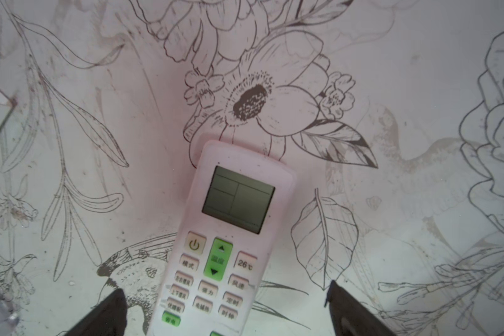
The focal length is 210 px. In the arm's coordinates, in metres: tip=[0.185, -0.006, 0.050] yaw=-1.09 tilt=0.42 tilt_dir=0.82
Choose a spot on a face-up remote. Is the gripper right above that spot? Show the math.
Face-up remote: at (241, 191)
Spot straight below the gripper: (231, 271)
Offset right in the picture ≈ 0.006 m
Offset up in the picture ≈ 0.043 m
Picture right, in the arm's axes = (cos(yaw), sin(yaw)) = (cos(-1.09), sin(-1.09)) = (0.462, -0.887)
Picture up, in the arm's axes = (-sin(yaw), cos(yaw)) = (0.887, 0.462)
Move = offset right · picture right + offset up · picture up = 0.006 · (0.462, -0.887) + 0.043 · (0.887, 0.462) = (0.041, 0.015) m
New position = tip + move = (0.185, -0.006) + (0.041, 0.015) = (0.226, 0.009) m
Length of the move = √(0.041² + 0.015²) = 0.044 m
Lined up (within 0.02 m)? 0.044 ≥ 0.02, so no
